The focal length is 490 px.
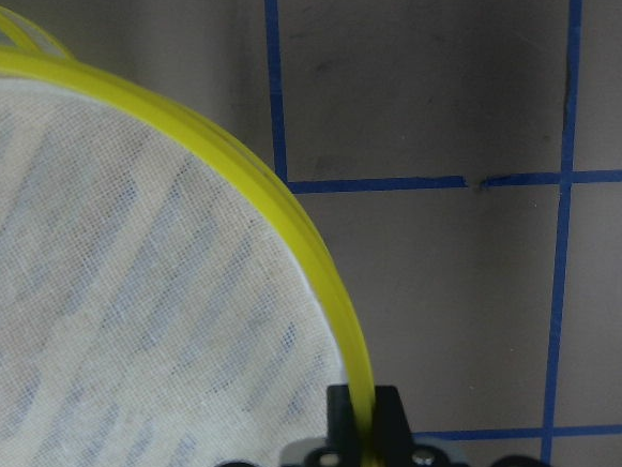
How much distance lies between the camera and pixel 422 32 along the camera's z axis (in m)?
0.382

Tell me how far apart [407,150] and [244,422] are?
278mm

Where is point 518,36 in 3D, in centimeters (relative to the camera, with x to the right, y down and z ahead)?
(16.3, -15.4, 38.0)

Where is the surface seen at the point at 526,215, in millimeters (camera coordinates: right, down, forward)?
(181, -15, 411)

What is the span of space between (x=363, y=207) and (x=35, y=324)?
278 millimetres

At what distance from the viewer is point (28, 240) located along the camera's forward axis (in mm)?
182

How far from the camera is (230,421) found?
18.5cm

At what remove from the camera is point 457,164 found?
1.324ft

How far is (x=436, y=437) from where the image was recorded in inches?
18.01

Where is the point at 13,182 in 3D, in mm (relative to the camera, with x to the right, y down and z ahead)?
(-106, -18, 180)

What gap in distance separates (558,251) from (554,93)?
5.17 inches

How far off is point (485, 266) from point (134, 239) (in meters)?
0.324

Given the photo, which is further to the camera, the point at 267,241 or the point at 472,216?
the point at 472,216

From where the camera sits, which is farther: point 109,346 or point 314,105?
point 314,105

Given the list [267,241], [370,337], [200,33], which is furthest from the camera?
[370,337]

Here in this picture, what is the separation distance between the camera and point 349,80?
1.287ft

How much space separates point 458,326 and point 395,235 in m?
0.101

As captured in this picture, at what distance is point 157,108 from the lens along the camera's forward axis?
0.433 ft

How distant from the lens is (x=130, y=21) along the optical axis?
0.389 metres

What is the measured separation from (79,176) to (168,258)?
43 millimetres

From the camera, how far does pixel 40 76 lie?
0.142 m

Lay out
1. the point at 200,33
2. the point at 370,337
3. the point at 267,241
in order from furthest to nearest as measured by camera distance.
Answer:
the point at 370,337 > the point at 200,33 > the point at 267,241
